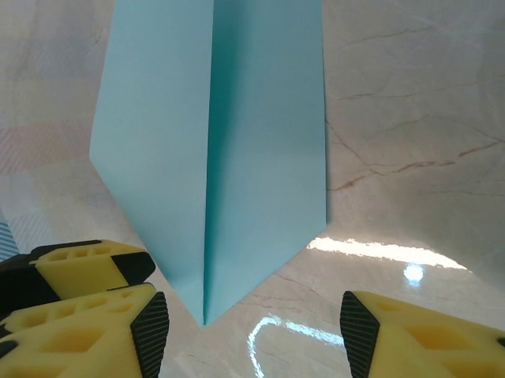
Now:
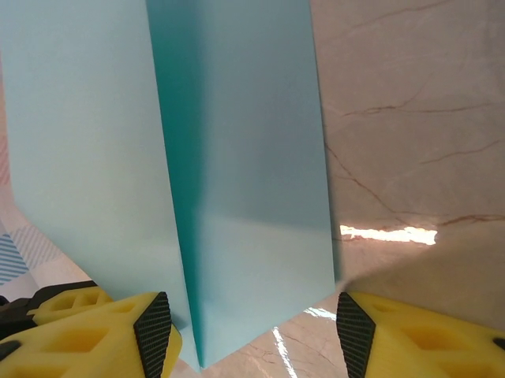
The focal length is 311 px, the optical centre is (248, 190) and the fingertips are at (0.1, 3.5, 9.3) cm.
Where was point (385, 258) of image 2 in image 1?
[361, 201]
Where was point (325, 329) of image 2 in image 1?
[316, 266]
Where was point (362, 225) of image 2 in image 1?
[347, 177]
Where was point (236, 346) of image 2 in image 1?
[237, 298]
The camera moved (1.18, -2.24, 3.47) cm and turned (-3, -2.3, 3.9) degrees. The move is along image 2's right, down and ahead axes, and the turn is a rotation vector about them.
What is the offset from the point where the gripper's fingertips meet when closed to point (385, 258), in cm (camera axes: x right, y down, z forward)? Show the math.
Same point in image 1: (361, 201)
Lens distortion: small
With the camera's turn undone = (361, 201) rotated by (3, 2.3, -3.9) degrees = (375, 177)
Shift in y = 177 − 258 = -81 px
Pixels from centre = 177 − 190 = -13 px
Depth = (focal length × move down − pixels from centre × move ahead) ÷ shift = (311 × (-2.24) − (-13) × 3.47) ÷ (-81) = (-696.64 − (-45.11)) ÷ (-81) = -651.53 ÷ (-81) = 8.0 cm
Right of the camera = (x − centre x) × depth ÷ focal length = (385 − 248) × 8.0 ÷ 311 = 3.5 cm
Down from the camera = (y − centre y) × depth ÷ focal length = (258 − 190) × 8.0 ÷ 311 = 1.7 cm
From the fingertips = (right, down, depth) − fingertips = (3.5, 1.7, 8.0) − (0.1, 3.5, 9.3) = (3.4, -1.8, -1.3) cm
Between the fingers? no
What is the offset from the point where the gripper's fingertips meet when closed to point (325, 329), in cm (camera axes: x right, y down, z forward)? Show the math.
Same point in image 1: (316, 266)
Lens distortion: small
With the camera's turn undone = (316, 266) rotated by (3, 2.3, -3.9) degrees = (333, 244)
Shift in y = 244 − 329 = -85 px
Pixels from centre = 244 − 190 = 54 px
Depth = (focal length × move down − pixels from centre × move ahead) ÷ shift = (311 × (-2.24) − 54 × 3.47) ÷ (-85) = (-696.64 − 187.38) ÷ (-85) = -884.02 ÷ (-85) = 10.4 cm
Right of the camera = (x − centre x) × depth ÷ focal length = (325 − 248) × 10.4 ÷ 311 = 2.6 cm
Down from the camera = (y − centre y) × depth ÷ focal length = (329 − 190) × 10.4 ÷ 311 = 4.6 cm
From the fingertips = (right, down, depth) − fingertips = (2.6, 4.6, 10.4) − (0.1, 3.5, 9.3) = (2.5, 1.1, 1.1) cm
Between the fingers? maybe
